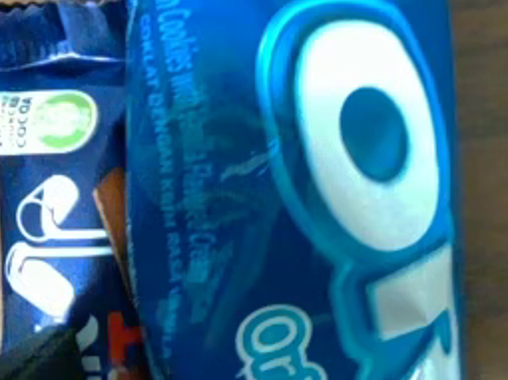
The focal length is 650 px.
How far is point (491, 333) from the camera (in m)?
0.12
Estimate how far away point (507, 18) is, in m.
0.12
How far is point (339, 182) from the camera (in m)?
0.08
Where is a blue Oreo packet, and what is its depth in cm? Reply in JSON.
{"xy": [293, 162], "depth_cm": 7.9}
